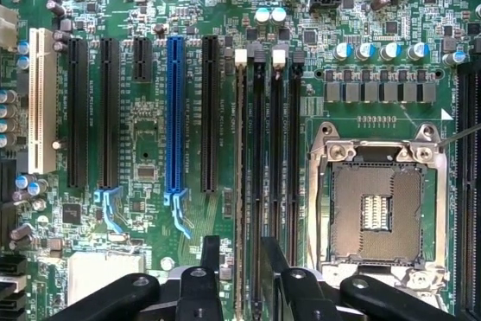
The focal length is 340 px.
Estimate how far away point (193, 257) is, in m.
0.205
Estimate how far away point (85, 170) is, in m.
0.208
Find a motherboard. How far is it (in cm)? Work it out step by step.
Pixel: (154, 64)
Opposite edges: (3, 131), (458, 115)
Size in pixels = √((458 − 3)² + (131 − 115)²) = 455 px
True size ≈ 27.0 cm
Distance = focal length × true size ÷ size in pixels = 340 × 27.0 ÷ 455 = 20.2 cm
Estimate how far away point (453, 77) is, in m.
0.190
